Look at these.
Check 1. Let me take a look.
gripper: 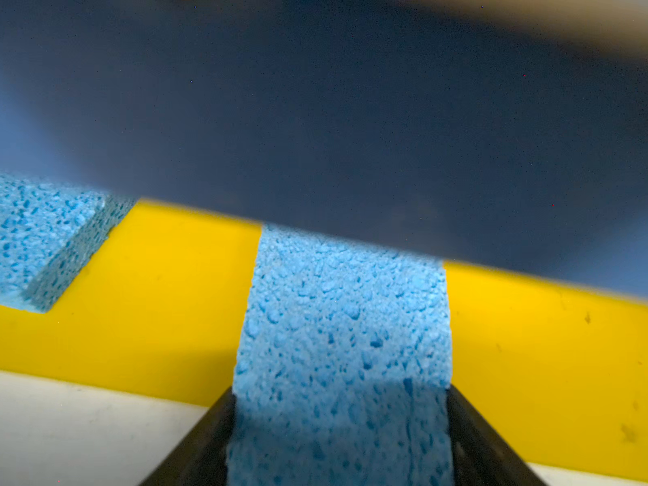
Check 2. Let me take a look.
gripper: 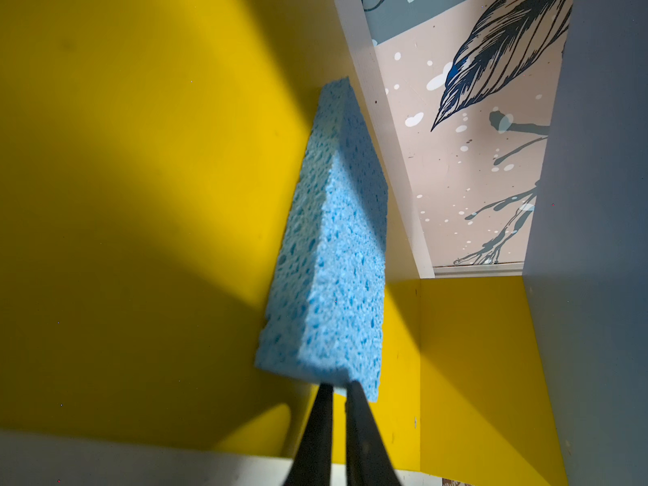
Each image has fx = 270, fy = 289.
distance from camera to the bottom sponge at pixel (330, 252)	9.0 centimeters.
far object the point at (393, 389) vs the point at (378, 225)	The point at (393, 389).
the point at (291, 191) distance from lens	9.9 centimeters.
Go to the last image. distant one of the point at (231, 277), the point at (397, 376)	The point at (397, 376).
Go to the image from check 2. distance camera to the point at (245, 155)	8.0 centimeters.
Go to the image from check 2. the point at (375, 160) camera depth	14.4 centimeters.
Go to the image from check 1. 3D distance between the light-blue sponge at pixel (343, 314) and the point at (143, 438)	9.7 centimeters.
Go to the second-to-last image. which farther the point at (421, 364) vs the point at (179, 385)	The point at (179, 385).
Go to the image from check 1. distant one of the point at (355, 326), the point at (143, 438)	The point at (143, 438).
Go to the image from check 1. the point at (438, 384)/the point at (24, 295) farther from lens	The point at (24, 295).
